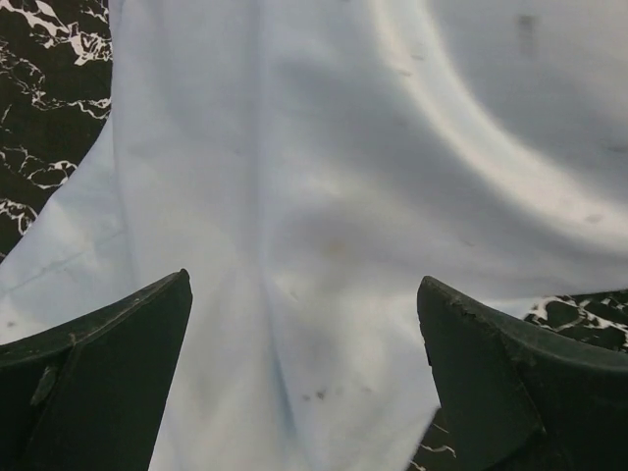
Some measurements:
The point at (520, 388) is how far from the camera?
approx. 8 cm

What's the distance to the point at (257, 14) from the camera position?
approx. 25 cm

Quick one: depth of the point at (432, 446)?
approx. 29 cm

